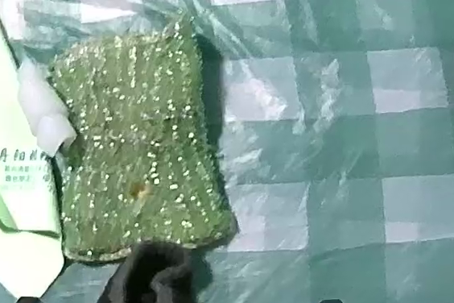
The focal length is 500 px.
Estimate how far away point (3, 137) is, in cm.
25.0
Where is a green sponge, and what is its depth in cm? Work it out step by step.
Location: (143, 170)
Endpoints: (68, 157), (204, 129)
Apparent size = sqrt((204 - 68)^2 + (157 - 129)^2) = 139 px
Physical size ≈ 6.6 cm
Distance = focal length * physical size / apparent size = 500 * 6.6 / 139 = 23.7 cm
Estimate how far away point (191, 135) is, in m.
0.21
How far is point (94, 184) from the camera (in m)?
0.23
